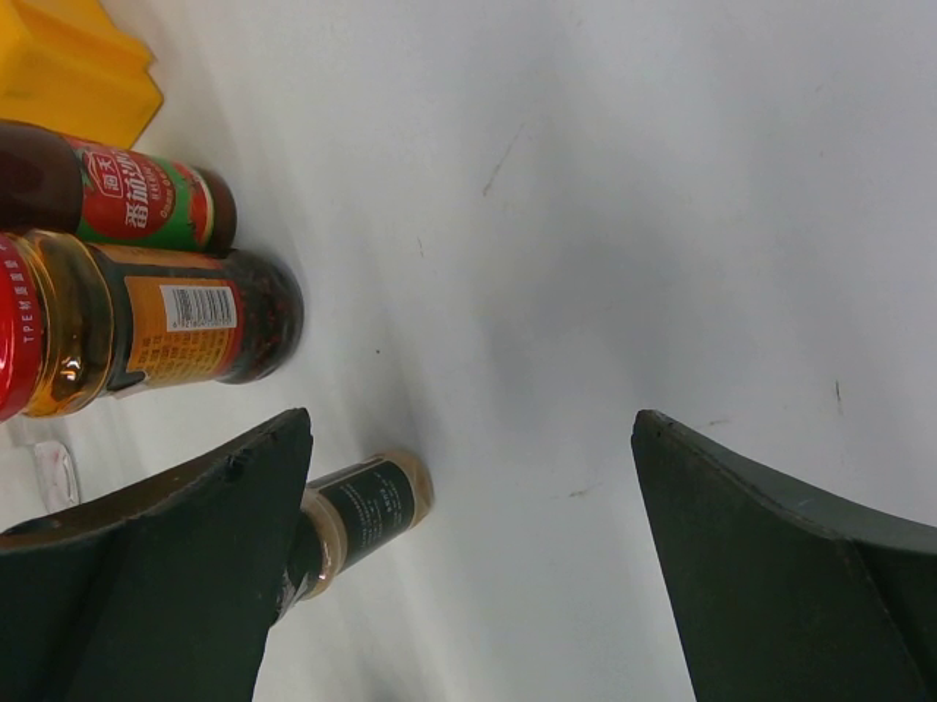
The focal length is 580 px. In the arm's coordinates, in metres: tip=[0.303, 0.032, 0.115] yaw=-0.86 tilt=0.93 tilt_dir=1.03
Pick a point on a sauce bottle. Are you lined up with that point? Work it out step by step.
Sauce bottle: at (98, 193)
Spot straight below the gripper: (565, 389)
Error right in the picture ≈ -0.169 m
Error up in the picture ≈ 0.081 m
Picture right, in the arm's axes = (cos(yaw), sin(yaw)) = (cos(-0.86), sin(-0.86)) = (0.652, -0.758)
Picture up, in the arm's axes = (-sin(yaw), cos(yaw)) = (0.758, 0.652)
Move = error right × picture right + error up × picture up = -0.169 × (0.652, -0.758) + 0.081 × (0.758, 0.652) = (-0.049, 0.181) m
New position = tip + move = (0.303, 0.032) + (-0.049, 0.181) = (0.254, 0.213) m
Length of the move = √((-0.049)² + 0.181²) = 0.188 m
Lined up (within 0.02 m)? 0.188 ≥ 0.02, so no
